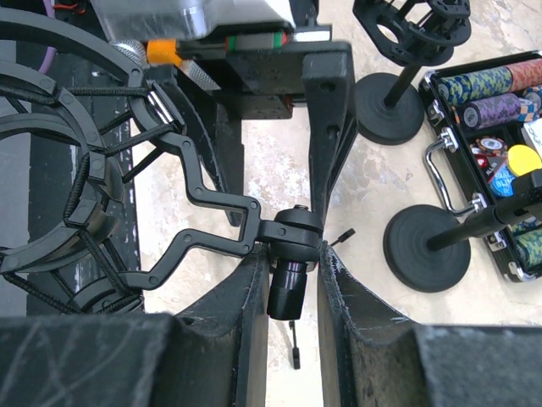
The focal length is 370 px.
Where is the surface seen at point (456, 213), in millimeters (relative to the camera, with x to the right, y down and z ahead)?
(237, 12, 450)

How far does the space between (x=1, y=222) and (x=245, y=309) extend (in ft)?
1.452

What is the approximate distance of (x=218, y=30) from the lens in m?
0.180

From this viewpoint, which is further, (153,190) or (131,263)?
(153,190)

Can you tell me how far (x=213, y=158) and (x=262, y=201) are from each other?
0.228m

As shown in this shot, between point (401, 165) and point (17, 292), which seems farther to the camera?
point (401, 165)

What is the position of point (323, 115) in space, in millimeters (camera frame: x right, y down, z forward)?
(27, -46, 192)

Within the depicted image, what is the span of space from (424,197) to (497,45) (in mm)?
308

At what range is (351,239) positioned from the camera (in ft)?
1.467

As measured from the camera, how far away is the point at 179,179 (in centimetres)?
45.8

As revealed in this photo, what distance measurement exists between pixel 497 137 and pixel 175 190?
439 millimetres

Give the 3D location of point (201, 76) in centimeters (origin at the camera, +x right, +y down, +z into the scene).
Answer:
(-4.2, -7.6, 22.6)

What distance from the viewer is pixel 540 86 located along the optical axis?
0.488 m

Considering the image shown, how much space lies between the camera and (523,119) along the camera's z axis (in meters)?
0.484

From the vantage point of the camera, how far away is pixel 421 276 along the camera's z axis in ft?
1.386

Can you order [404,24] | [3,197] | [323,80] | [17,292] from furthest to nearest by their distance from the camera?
1. [3,197]
2. [17,292]
3. [404,24]
4. [323,80]

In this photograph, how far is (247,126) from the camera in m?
0.487

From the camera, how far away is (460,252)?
432 mm

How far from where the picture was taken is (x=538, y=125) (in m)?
0.487

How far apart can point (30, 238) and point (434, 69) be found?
0.545 m

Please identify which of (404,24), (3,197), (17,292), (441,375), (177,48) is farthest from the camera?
(3,197)

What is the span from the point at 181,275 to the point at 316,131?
278mm

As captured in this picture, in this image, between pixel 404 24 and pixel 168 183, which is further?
pixel 168 183
